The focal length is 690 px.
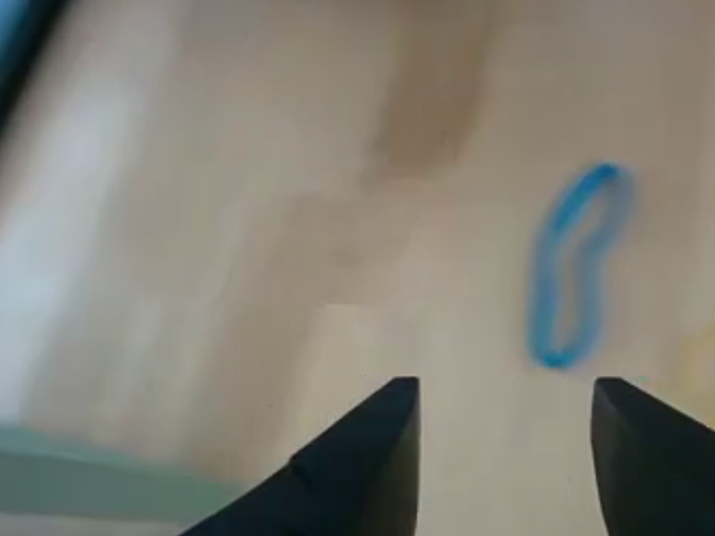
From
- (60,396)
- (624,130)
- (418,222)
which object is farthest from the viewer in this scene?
(60,396)

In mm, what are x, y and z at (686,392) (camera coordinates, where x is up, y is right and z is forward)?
(-40, 106, 210)

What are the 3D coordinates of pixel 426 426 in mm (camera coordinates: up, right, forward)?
(-57, 25, 244)

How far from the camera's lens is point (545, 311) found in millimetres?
242

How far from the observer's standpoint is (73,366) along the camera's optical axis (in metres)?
0.330

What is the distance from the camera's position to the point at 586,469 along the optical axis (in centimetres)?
21.4

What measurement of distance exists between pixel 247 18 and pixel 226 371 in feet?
0.645

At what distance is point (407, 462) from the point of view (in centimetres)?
8.5

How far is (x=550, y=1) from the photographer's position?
29.7cm

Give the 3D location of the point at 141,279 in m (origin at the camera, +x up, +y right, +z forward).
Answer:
(-0.006, -0.099, 0.334)

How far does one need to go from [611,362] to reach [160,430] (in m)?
0.184

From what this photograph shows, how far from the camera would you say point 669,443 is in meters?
0.076

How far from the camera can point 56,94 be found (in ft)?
1.390

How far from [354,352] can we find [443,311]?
39 mm

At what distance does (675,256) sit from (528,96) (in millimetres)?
94

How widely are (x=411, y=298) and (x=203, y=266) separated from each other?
10.5cm

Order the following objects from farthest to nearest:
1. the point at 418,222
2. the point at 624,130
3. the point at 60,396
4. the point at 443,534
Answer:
1. the point at 60,396
2. the point at 418,222
3. the point at 624,130
4. the point at 443,534

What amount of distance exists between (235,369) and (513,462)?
12.3 cm

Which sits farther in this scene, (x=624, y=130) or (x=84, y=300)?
(x=84, y=300)

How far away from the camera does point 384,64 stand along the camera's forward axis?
1.060 ft

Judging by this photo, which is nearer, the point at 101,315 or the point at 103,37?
the point at 101,315

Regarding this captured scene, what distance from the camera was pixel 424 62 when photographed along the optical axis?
12.34 inches
